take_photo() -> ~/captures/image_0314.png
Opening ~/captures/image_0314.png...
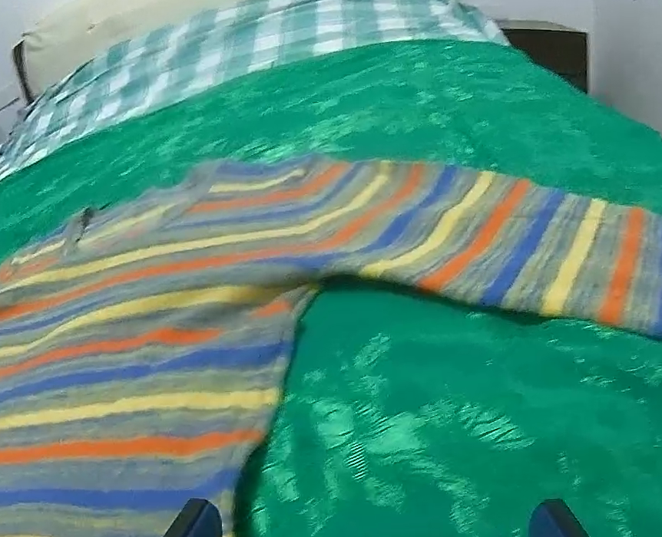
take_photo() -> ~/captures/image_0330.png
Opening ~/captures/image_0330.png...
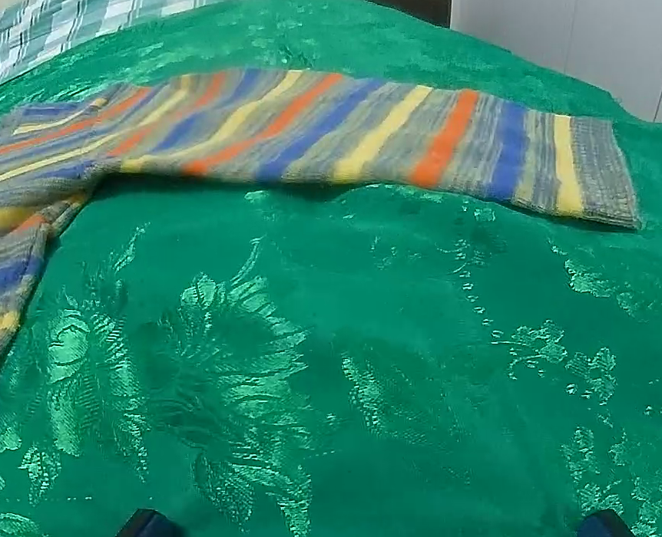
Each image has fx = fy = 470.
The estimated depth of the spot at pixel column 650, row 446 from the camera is 0.091 m.
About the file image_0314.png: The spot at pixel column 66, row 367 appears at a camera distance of 0.241 m.
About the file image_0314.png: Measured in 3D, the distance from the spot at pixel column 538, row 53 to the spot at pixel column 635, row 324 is 1.447 m.
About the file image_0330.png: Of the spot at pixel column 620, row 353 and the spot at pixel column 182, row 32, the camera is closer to the spot at pixel column 620, row 353.
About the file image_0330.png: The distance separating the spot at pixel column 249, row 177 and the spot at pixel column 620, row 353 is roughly 0.137 m.
